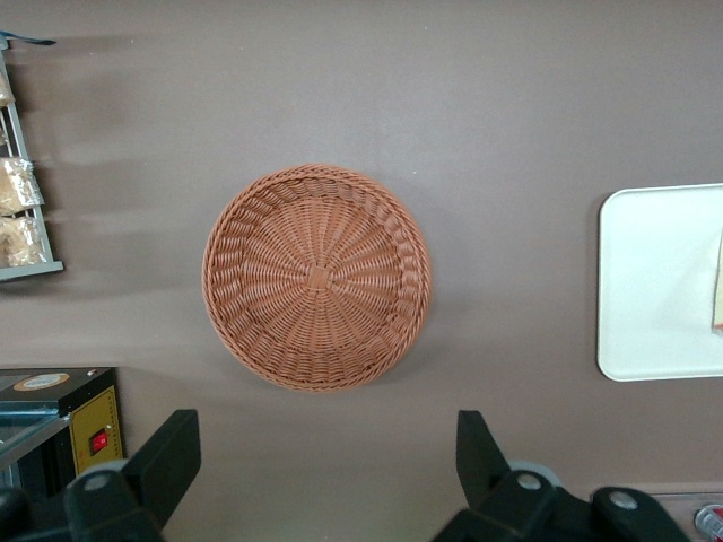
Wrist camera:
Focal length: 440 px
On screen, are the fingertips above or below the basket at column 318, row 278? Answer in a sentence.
In the shot, the fingertips are below the basket at column 318, row 278.
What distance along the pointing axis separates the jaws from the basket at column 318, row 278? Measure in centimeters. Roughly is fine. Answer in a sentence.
Projected onto the approach axis, the distance from the fingertips to the basket at column 318, row 278 comes to 44 cm.
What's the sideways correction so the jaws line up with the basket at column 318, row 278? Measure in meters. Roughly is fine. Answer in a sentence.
The side-to-side move that centers the gripper on the basket at column 318, row 278 is 0.05 m to the left.
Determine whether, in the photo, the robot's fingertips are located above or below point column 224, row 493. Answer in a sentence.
In the photo, the robot's fingertips are above point column 224, row 493.
